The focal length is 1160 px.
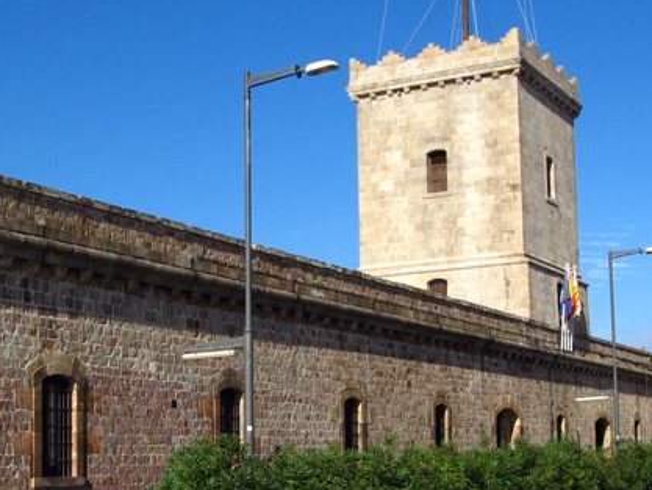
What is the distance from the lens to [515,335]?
32081mm

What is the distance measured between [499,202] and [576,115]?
25.1 ft

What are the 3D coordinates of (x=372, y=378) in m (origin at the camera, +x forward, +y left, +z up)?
(25.23, -1.02, -2.89)

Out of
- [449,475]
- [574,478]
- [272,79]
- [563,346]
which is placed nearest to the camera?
[272,79]

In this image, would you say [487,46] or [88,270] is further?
[487,46]

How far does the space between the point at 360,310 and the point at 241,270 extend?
4.07 meters

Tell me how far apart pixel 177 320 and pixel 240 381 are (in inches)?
82.9

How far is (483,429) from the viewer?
30.0 meters

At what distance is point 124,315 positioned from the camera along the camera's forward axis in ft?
59.4

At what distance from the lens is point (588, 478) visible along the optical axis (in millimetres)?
25907

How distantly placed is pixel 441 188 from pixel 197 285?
63.8ft

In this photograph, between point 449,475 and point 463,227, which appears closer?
point 449,475

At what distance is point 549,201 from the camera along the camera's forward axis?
39002 mm

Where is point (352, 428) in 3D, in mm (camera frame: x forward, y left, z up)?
(24408, -560, -3858)

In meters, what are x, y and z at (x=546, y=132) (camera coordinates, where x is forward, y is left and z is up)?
(39.50, -7.37, 3.77)

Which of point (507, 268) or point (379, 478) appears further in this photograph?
point (507, 268)

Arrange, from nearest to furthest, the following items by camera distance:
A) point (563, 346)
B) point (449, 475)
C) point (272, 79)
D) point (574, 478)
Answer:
1. point (272, 79)
2. point (449, 475)
3. point (574, 478)
4. point (563, 346)

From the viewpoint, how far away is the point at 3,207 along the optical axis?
16.1m

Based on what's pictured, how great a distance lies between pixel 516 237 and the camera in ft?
120

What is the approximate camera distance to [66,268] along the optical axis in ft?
55.5

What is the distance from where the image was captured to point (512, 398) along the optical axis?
31.9 meters

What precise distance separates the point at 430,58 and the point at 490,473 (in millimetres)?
19433

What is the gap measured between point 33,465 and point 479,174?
2388cm
